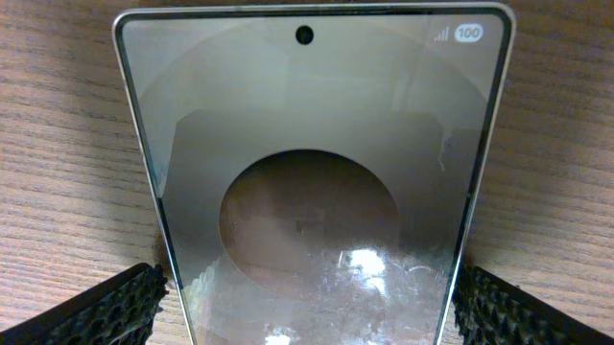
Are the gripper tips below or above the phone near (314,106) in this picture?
below
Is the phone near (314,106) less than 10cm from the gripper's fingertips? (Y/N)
Y
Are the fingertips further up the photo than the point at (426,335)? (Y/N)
Y
